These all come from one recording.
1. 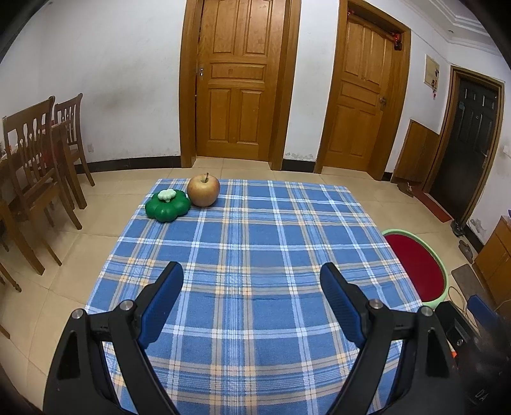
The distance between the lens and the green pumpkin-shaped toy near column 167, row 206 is 36 cm.
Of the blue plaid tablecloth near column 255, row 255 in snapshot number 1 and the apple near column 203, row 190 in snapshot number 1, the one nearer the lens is the blue plaid tablecloth.
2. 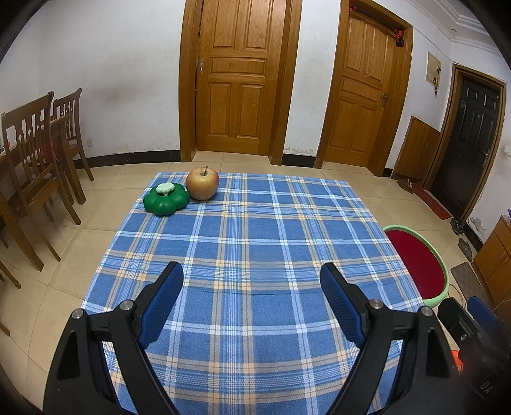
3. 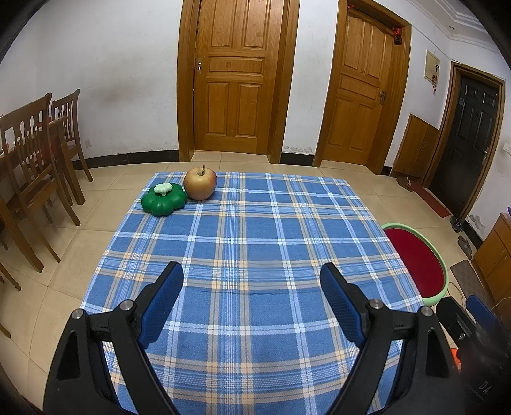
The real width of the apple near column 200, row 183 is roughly 7 cm.
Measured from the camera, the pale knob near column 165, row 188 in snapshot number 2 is 36 cm away.
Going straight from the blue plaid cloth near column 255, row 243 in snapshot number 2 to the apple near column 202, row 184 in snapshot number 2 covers 15 cm.
